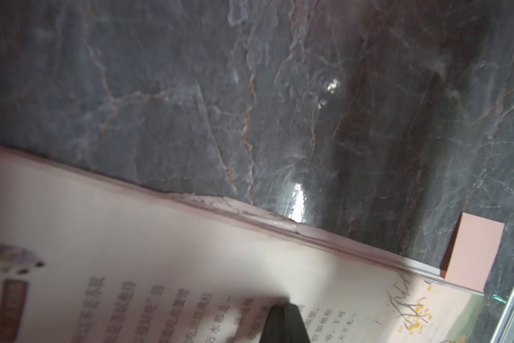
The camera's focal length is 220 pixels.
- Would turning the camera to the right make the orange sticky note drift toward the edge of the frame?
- no
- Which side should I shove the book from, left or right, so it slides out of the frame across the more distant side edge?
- left
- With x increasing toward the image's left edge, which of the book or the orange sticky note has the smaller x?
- the orange sticky note
